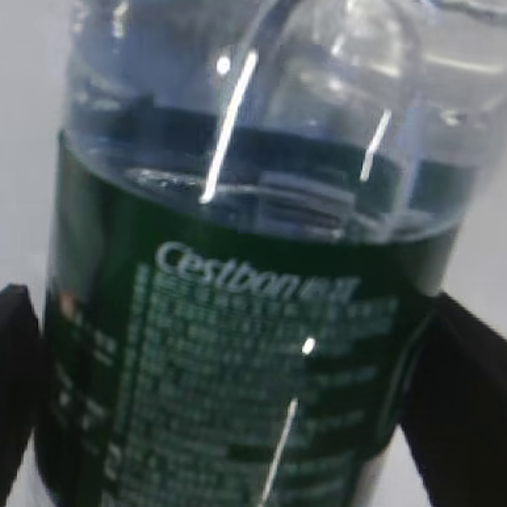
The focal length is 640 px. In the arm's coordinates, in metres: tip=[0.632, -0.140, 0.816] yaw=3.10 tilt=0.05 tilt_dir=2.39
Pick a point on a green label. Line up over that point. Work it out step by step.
Green label: at (230, 365)
Where the gripper would land: (213, 302)
Offset right in the picture ≈ 0.000 m
Offset up in the picture ≈ 0.019 m (as if seen from straight overhead; perspective puts the point's pixel below the landing spot)
Picture right, in the arm's axes = (cos(yaw), sin(yaw)) = (cos(3.10), sin(3.10)) = (-0.999, 0.042)
Picture up, in the arm's axes = (-sin(yaw), cos(yaw)) = (-0.042, -0.999)
Move = offset right × picture right + offset up × picture up = 0.000 × (-0.999, 0.042) + 0.019 × (-0.042, -0.999) = (-0.001, -0.019) m
New position = tip + move = (0.632, -0.140) + (-0.001, -0.019) = (0.631, -0.159) m
Distance to move = √((-0.001)² + (-0.019)²) = 0.019 m
Lined up to begin with (within 0.02 m)? 0.019 < 0.02, so yes
